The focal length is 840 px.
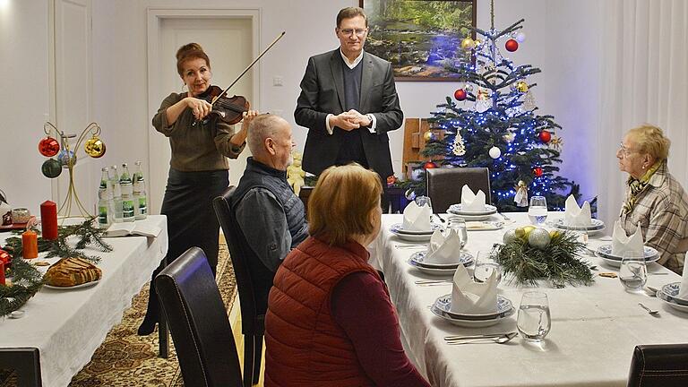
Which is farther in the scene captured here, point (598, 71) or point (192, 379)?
point (598, 71)

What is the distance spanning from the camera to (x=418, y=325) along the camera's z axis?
7.71 feet

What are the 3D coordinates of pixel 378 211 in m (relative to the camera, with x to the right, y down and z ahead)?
(0.09, 0.05, 2.14)

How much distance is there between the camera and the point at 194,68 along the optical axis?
4004 millimetres

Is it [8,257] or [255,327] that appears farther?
[255,327]

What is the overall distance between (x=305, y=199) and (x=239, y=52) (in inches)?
66.6

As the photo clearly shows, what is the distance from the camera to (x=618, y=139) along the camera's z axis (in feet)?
18.8

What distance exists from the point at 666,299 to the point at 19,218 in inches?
98.4

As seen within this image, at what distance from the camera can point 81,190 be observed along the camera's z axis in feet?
21.4

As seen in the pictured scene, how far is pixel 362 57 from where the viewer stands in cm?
469

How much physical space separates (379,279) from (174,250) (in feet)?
7.22

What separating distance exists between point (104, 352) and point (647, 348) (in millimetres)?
3097

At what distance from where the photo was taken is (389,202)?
21.1ft

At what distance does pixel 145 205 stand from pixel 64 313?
4.57 feet

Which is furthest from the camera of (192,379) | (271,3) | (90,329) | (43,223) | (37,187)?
(271,3)

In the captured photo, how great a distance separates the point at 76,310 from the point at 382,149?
2.57m

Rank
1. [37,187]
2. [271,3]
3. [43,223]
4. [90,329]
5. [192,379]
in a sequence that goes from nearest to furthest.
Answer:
1. [192,379]
2. [90,329]
3. [43,223]
4. [37,187]
5. [271,3]

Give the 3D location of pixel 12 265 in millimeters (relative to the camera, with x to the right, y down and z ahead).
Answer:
(-1039, 226, 2623)

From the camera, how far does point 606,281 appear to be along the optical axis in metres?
2.64

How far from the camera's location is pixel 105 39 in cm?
733

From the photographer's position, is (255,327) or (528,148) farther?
(528,148)

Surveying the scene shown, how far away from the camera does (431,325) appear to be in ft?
7.29

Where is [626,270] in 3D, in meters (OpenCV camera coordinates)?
(0.83, 0.23, 2.47)
